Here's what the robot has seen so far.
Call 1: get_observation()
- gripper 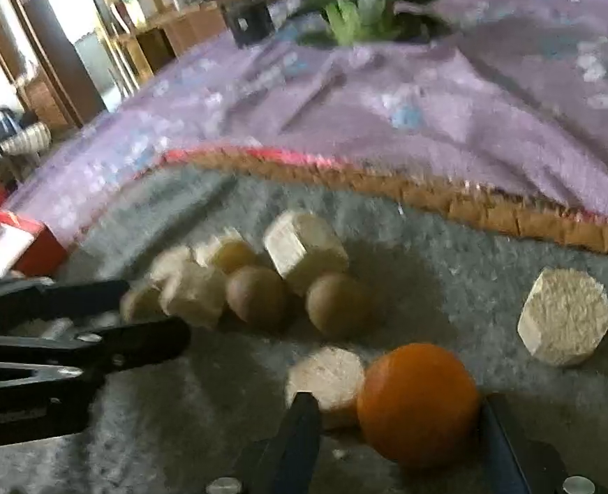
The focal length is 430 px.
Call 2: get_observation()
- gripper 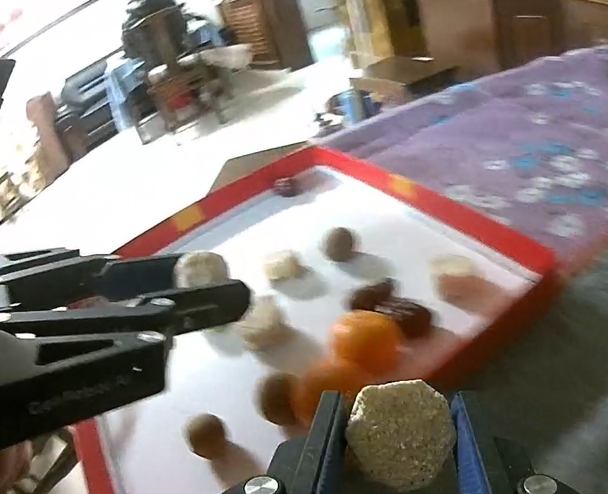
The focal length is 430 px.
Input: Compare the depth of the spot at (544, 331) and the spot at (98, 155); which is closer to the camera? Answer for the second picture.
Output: The spot at (544, 331).
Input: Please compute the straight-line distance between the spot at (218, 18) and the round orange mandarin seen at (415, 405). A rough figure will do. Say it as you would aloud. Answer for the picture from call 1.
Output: One hundred sixty-three centimetres.
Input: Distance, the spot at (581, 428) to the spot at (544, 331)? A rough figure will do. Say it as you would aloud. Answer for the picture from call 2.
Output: Six centimetres.
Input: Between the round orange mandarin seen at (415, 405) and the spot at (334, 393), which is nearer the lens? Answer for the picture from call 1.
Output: The round orange mandarin seen at (415, 405).
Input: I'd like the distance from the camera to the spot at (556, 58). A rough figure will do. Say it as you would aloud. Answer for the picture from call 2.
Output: Forty-seven centimetres.
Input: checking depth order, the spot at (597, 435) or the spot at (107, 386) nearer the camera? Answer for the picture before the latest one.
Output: The spot at (597, 435).
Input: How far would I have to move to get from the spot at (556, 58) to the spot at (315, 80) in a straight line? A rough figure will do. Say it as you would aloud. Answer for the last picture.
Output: Two hundred eighty-nine centimetres.
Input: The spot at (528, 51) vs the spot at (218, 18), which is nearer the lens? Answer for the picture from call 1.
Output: The spot at (528, 51).
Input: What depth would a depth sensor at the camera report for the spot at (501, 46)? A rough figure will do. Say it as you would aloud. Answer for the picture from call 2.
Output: One hundred twenty-nine centimetres.
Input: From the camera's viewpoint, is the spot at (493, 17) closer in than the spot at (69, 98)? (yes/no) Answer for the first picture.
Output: Yes.
